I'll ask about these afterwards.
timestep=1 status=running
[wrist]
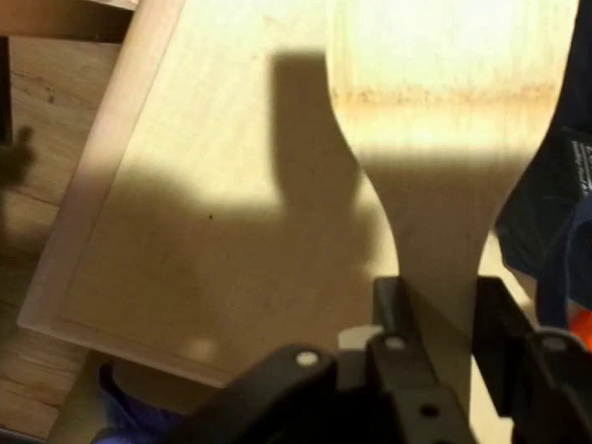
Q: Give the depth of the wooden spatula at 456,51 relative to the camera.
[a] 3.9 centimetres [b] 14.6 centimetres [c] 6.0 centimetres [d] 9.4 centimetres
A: b
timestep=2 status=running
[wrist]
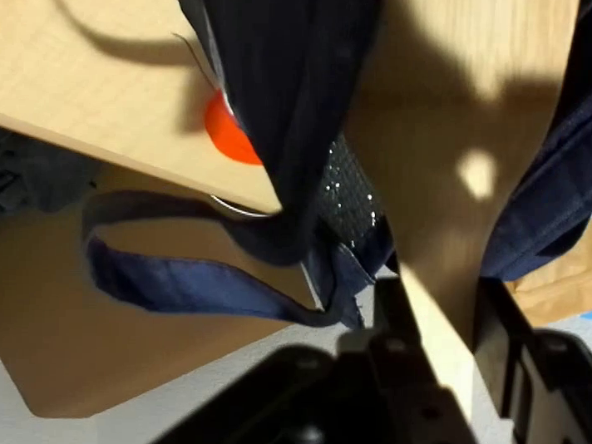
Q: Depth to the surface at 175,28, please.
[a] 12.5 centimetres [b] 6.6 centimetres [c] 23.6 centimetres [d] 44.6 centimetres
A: d
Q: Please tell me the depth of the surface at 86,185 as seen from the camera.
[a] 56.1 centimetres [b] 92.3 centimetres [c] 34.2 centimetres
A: b
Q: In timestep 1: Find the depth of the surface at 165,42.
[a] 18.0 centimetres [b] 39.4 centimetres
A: b
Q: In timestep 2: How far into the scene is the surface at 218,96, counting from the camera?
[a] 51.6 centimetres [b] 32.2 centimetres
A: a
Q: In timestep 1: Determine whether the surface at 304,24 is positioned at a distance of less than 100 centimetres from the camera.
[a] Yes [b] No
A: a
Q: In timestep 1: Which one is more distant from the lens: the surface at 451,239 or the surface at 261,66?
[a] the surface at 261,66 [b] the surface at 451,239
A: a
